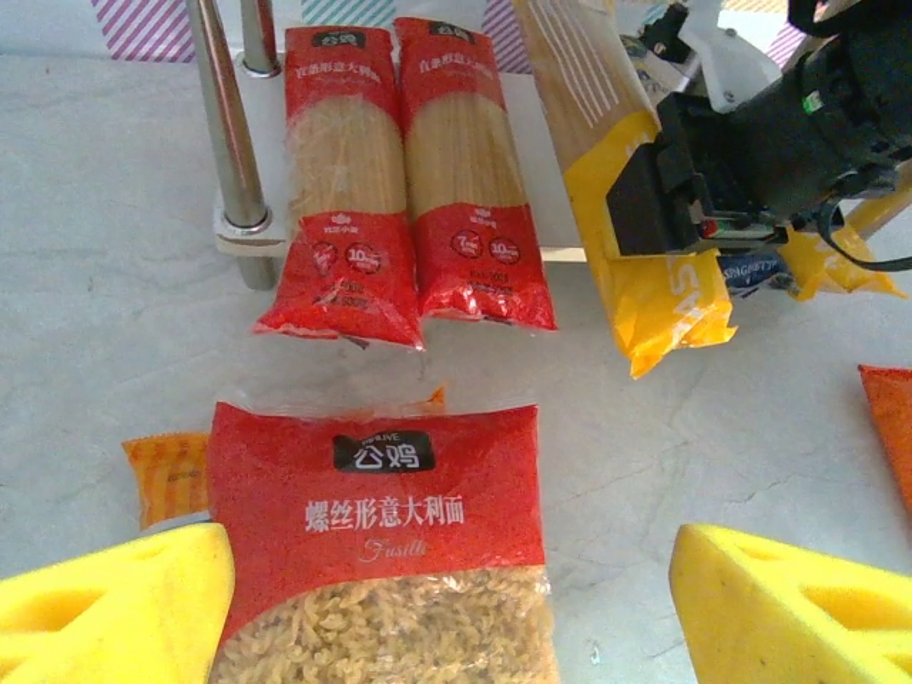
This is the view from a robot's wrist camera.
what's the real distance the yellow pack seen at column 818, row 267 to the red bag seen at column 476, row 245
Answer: 9.4 in.
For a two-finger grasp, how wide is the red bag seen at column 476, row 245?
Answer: 3.0 in.
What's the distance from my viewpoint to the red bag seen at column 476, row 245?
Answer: 13.1 in.
